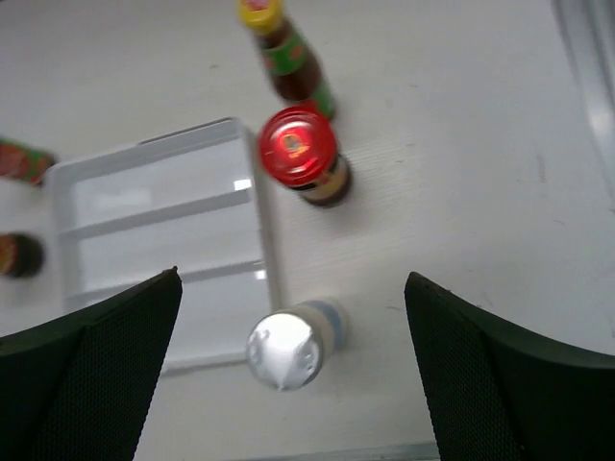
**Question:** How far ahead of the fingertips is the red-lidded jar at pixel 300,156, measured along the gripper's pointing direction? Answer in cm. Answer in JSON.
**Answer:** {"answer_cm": 15.8}

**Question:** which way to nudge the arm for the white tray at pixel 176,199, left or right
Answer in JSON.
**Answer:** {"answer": "left"}

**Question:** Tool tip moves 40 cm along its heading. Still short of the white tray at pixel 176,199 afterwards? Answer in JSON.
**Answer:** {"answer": false}

